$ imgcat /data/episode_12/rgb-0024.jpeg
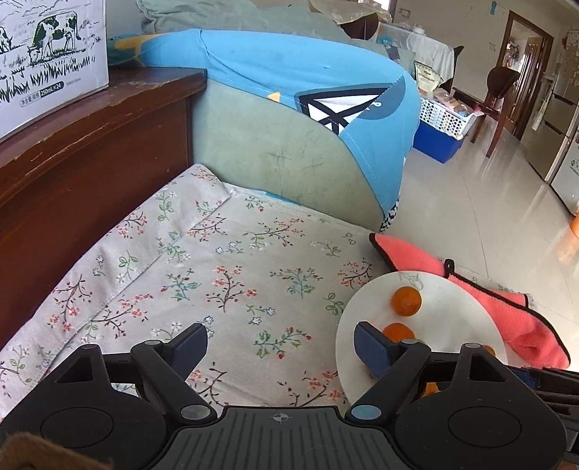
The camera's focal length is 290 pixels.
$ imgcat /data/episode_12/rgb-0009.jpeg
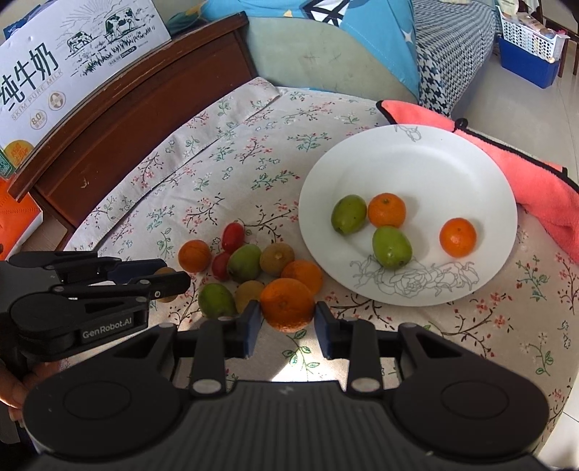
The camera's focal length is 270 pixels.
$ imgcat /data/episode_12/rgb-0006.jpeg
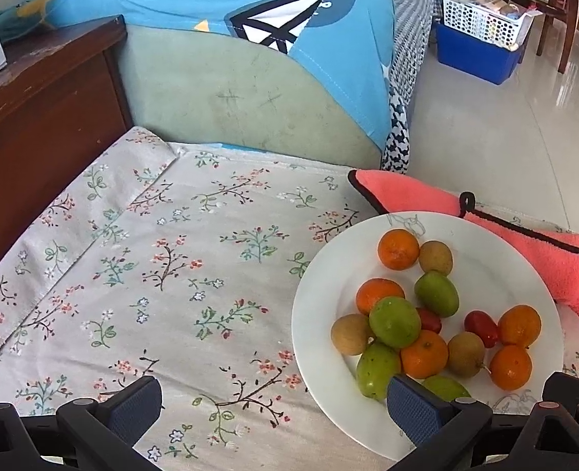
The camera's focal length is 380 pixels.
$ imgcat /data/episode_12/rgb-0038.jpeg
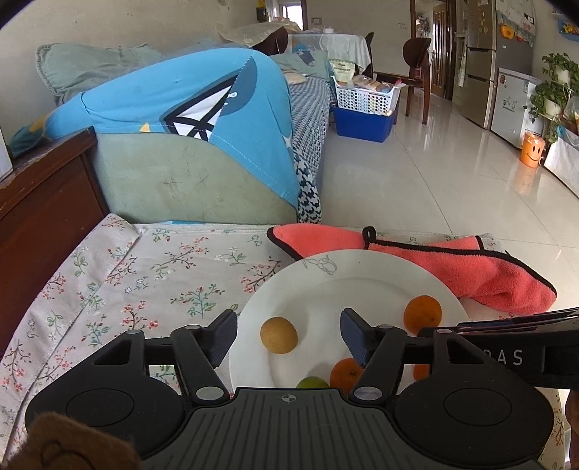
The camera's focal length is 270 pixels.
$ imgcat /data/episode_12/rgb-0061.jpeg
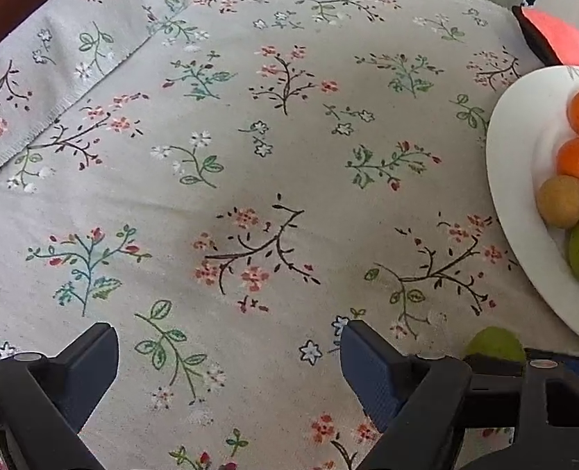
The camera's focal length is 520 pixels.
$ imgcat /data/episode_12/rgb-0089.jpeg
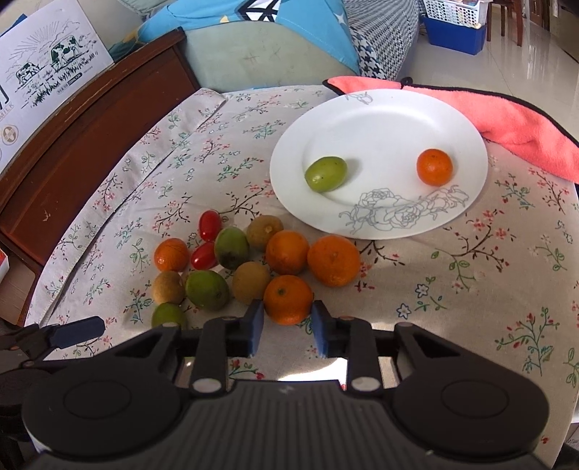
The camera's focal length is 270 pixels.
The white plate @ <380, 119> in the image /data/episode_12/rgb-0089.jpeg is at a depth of 25.0 cm.
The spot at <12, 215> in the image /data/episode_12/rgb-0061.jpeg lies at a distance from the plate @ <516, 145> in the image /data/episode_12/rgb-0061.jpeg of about 26.7 cm.
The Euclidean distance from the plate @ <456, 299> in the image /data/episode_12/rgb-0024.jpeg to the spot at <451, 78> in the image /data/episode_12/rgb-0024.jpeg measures 243.7 cm.
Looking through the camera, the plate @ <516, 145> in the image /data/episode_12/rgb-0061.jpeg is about 26.5 cm away.
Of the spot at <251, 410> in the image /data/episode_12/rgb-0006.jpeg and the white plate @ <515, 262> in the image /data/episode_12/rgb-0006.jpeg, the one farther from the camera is the white plate @ <515, 262> in the image /data/episode_12/rgb-0006.jpeg.
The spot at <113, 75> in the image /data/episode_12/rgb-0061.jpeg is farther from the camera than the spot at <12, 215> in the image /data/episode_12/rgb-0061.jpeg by 5.9 cm.
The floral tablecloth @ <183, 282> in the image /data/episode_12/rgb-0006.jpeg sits 29.8 cm from the camera.
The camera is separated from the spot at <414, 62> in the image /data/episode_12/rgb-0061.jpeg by 32.0 cm.
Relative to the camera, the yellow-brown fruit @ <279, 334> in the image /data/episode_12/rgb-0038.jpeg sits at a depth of 20.1 cm.
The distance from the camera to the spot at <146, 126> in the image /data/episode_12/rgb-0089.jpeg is 38.7 cm.
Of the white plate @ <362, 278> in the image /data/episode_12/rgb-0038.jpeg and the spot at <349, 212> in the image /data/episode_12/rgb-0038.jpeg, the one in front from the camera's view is the white plate @ <362, 278> in the image /data/episode_12/rgb-0038.jpeg.
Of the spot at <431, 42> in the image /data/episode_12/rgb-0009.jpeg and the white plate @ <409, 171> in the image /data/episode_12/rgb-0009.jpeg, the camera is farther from the spot at <431, 42> in the image /data/episode_12/rgb-0009.jpeg.
